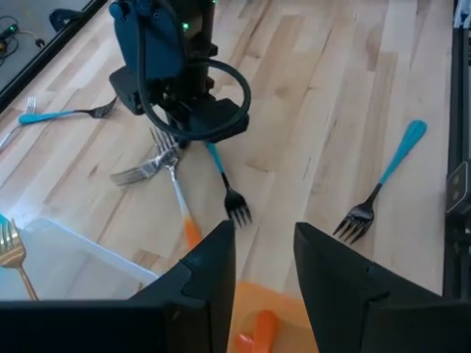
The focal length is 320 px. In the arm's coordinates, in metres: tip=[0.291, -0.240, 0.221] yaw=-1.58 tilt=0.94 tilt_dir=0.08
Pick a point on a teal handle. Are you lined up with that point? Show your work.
Teal handle: pixel (417, 126)
Spot straight below the gripper: (279, 333)
Offset right in the image ≈ 0.188 m
Offset up in the image ≈ 0.228 m
Image right, in the arm's axes = (cos(yaw), sin(yaw)) = (cos(-1.58), sin(-1.58)) = (-0.009, -1.000)
Image up, in the arm's axes = (-sin(yaw), cos(yaw)) = (1.000, -0.009)
Move = offset right · image right + offset up · image up = 0.188 · (-0.009, -1.000) + 0.228 · (1.000, -0.009) = (0.226, -0.190) m
Goal = tip + move = (0.291, -0.240) + (0.226, -0.190) = (0.517, -0.430) m
Length of the move = √(0.226² + (-0.190)²) = 0.295 m
Lined up (within 0.02 m)? 0.295 ≥ 0.02, so no
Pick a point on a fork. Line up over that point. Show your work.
Fork: pixel (356, 224)
Spot straight below the gripper: (279, 333)
Offset right in the image ≈ 0.090 m
Offset up in the image ≈ 0.105 m
Image right, in the arm's axes = (cos(yaw), sin(yaw)) = (cos(-1.58), sin(-1.58)) = (-0.009, -1.000)
Image up, in the arm's axes = (-sin(yaw), cos(yaw)) = (1.000, -0.009)
Move = offset right · image right + offset up · image up = 0.090 · (-0.009, -1.000) + 0.105 · (1.000, -0.009) = (0.104, -0.091) m
Goal = tip + move = (0.291, -0.240) + (0.104, -0.091) = (0.395, -0.331) m
Length of the move = √(0.104² + (-0.091)²) = 0.138 m
Already lined up (within 0.02 m)? 0.138 ≥ 0.02, so no
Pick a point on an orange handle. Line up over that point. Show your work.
Orange handle: pixel (190, 228)
Spot straight below the gripper: (279, 333)
Offset right in the image ≈ -0.095 m
Offset up in the image ≈ 0.115 m
Image right, in the arm's axes = (cos(yaw), sin(yaw)) = (cos(-1.58), sin(-1.58)) = (-0.009, -1.000)
Image up, in the arm's axes = (-sin(yaw), cos(yaw)) = (1.000, -0.009)
Move = offset right · image right + offset up · image up = -0.095 · (-0.009, -1.000) + 0.115 · (1.000, -0.009) = (0.116, 0.094) m
Goal = tip + move = (0.291, -0.240) + (0.116, 0.094) = (0.407, -0.146) m
Length of the move = √(0.116² + 0.094²) = 0.149 m
Already lined up (within 0.02 m)? 0.149 ≥ 0.02, so no
